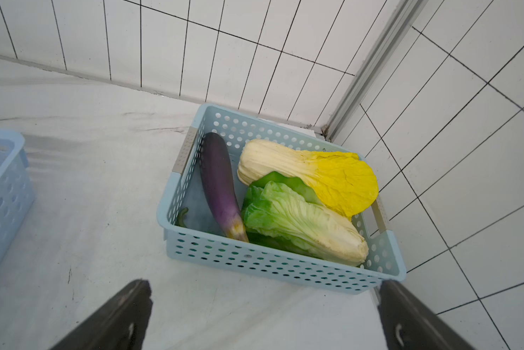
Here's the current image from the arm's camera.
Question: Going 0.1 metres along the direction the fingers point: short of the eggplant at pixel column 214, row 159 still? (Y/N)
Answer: Y

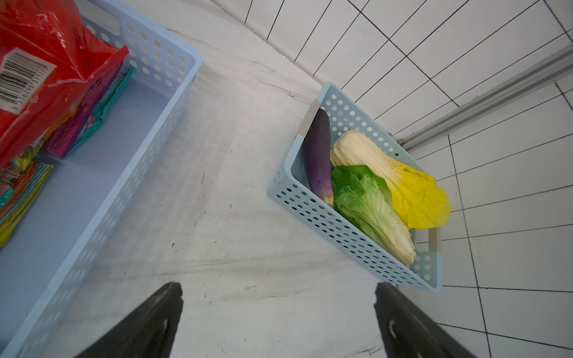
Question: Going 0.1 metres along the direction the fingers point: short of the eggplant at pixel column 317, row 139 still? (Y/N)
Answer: Y

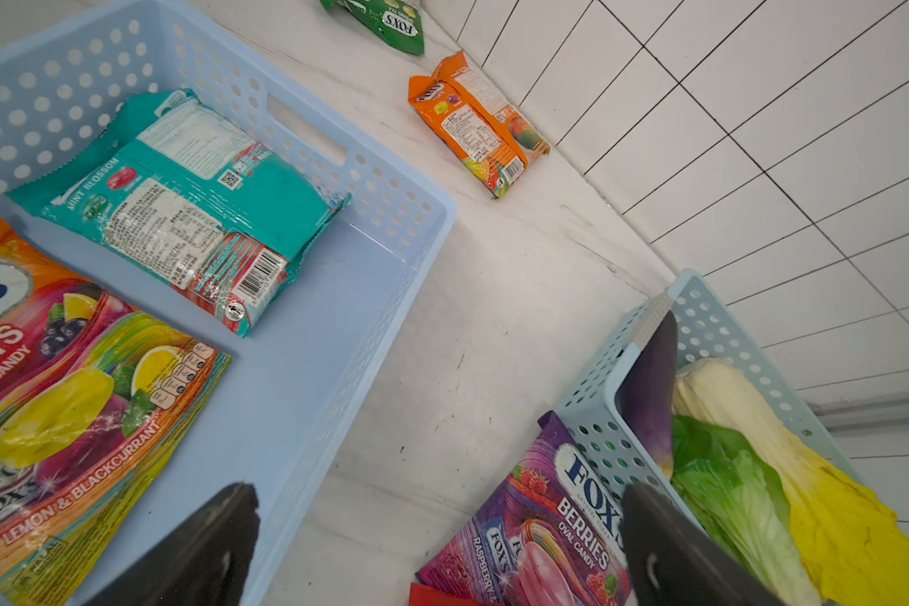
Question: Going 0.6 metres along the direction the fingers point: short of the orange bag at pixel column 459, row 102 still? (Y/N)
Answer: N

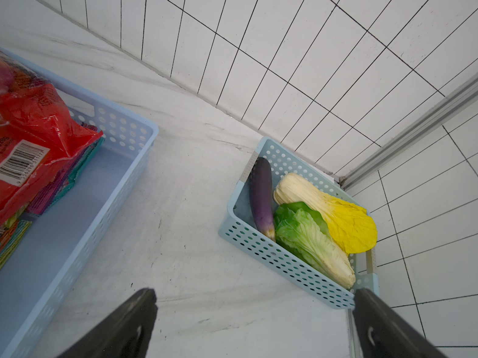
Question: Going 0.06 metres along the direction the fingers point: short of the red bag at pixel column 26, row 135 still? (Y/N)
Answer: Y

